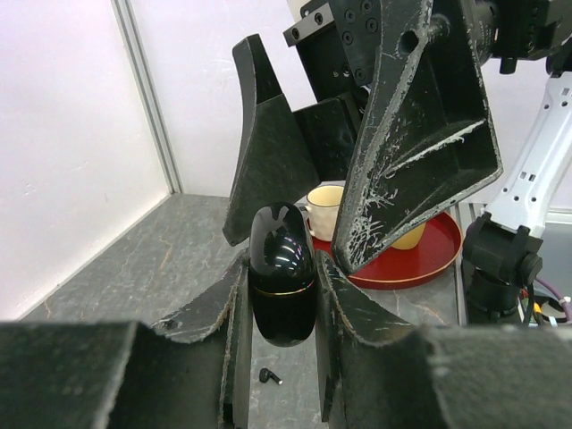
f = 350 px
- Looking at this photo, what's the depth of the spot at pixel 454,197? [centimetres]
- 13.6 cm
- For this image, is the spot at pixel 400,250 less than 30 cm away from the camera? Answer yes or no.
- no
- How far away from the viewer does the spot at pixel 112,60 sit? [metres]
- 0.772 m
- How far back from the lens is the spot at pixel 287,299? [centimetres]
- 11.7 cm
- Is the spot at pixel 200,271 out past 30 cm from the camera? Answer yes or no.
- yes
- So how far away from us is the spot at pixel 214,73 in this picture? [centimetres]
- 80.1 cm
